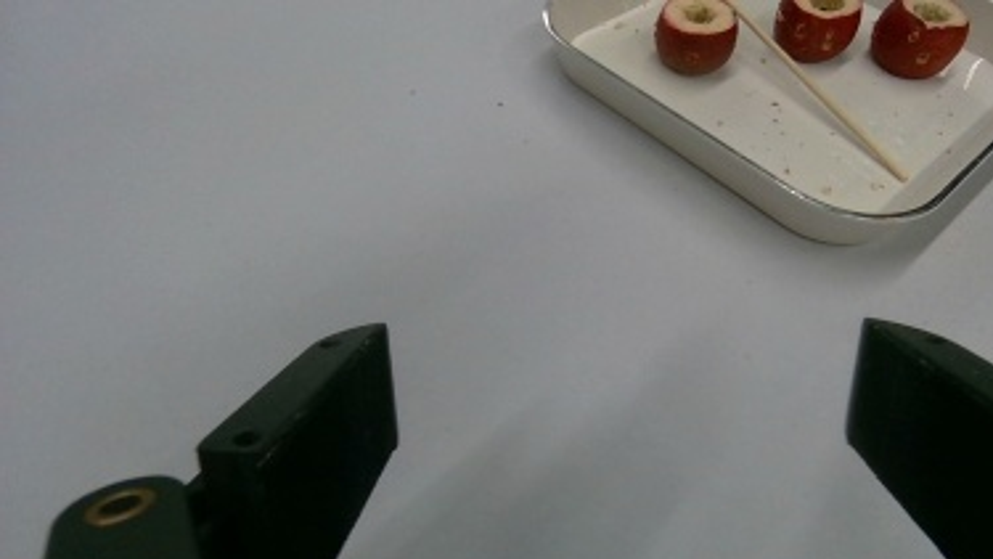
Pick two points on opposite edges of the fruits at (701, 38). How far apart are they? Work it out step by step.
Real span ≈ 2.6 cm
Edges: (658, 38), (734, 38)
Span in the image = 734 - 658 = 76 px
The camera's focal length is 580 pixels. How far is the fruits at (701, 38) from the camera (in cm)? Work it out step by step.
Depth = focal length · real span / span in the image = 580 · 2.6 / 76 = 19.8 cm
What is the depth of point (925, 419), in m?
0.078
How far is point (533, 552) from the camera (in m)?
0.120
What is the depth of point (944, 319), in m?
0.157
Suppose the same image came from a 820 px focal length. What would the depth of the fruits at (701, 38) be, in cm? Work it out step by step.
Depth = focal length · real span / span in the image = 820 · 2.6 / 76 = 28.1 cm
